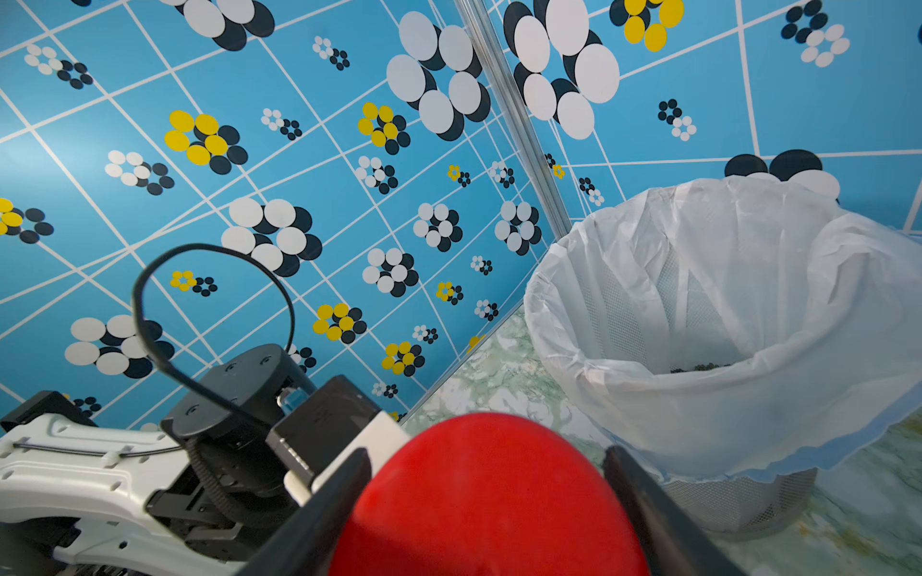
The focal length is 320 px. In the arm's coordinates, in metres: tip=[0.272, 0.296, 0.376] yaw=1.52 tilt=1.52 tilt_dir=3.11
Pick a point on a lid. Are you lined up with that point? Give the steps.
Lid: at (489, 509)
Where the gripper would land if lowered vertically: (481, 464)
Gap right in the image ≈ 0.009 m
Gap up in the image ≈ -0.020 m
Image right, in the arm's axes = (cos(yaw), sin(yaw)) = (cos(1.52), sin(1.52)) = (0.051, 0.999)
Image up, in the arm's axes = (-sin(yaw), cos(yaw)) = (-0.999, 0.051)
Move = gap right * image right + gap up * image up = 0.009 * (0.051, 0.999) + (-0.020) * (-0.999, 0.051) = (0.020, 0.008) m
New position = tip + move = (0.272, 0.296) + (0.020, 0.008) = (0.292, 0.304) m
Length of the move = sqrt(0.020^2 + 0.008^2) = 0.022 m
Lined up (within 0.02 m)? 0.022 >= 0.02, so no
